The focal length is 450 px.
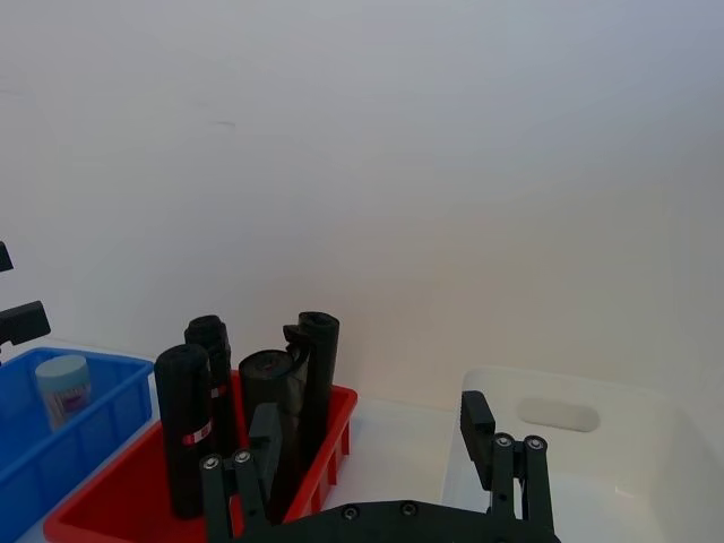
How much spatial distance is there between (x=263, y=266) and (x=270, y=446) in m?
0.46

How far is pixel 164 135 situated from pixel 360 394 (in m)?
0.43

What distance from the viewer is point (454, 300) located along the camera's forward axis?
0.53 m

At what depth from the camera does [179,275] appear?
0.63 meters

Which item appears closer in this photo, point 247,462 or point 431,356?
point 247,462

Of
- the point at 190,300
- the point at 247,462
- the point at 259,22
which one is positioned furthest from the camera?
the point at 190,300

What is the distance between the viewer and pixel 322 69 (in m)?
0.49

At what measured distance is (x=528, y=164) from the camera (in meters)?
0.46

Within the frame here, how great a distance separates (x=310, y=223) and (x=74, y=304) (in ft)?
1.46

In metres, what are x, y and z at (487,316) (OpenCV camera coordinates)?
(0.148, 0.052, 0.520)

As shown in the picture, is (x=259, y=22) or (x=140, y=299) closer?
(x=259, y=22)

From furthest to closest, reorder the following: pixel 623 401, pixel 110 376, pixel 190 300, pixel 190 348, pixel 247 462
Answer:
pixel 190 300, pixel 110 376, pixel 623 401, pixel 190 348, pixel 247 462

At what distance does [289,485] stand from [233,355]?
0.30 m

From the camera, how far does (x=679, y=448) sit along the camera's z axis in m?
0.38

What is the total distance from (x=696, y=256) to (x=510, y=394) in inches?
9.04

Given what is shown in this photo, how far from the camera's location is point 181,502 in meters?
0.40

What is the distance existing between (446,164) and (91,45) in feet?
1.56

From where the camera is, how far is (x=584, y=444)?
1.425 ft

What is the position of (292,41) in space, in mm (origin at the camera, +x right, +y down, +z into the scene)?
(-75, -255, 489)

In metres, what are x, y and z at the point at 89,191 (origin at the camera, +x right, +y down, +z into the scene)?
(-0.386, -0.115, 0.630)

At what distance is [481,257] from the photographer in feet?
1.64

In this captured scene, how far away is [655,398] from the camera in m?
0.40

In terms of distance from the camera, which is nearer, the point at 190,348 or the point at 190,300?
the point at 190,348
